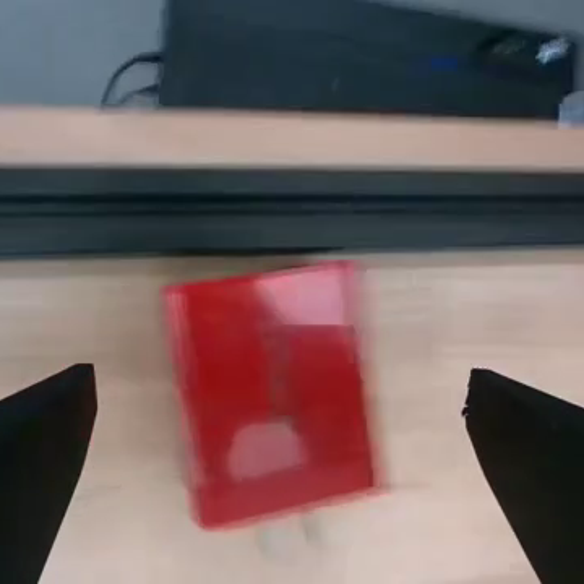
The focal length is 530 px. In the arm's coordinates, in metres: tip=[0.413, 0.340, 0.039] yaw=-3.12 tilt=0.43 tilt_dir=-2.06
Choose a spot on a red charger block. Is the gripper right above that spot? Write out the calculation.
Red charger block: at (261, 325)
Spot straight below the gripper: (262, 381)
Error right in the picture: about -0.001 m
Error up in the picture: about 0.013 m
Picture right, in the arm's axes = (cos(yaw), sin(yaw)) = (cos(-3.12), sin(-3.12)) = (-1.000, -0.022)
Picture up, in the arm's axes = (-sin(yaw), cos(yaw)) = (0.022, -1.000)
Move = error right * picture right + error up * picture up = -0.001 * (-1.000, -0.022) + 0.013 * (0.022, -1.000) = (0.001, -0.013) m
Target = tip + move = (0.413, 0.340) + (0.001, -0.013) = (0.414, 0.327) m
Length of the move = sqrt(0.001^2 + (-0.013)^2) = 0.013 m
Lined up (within 0.02 m)? 0.013 < 0.02, so yes
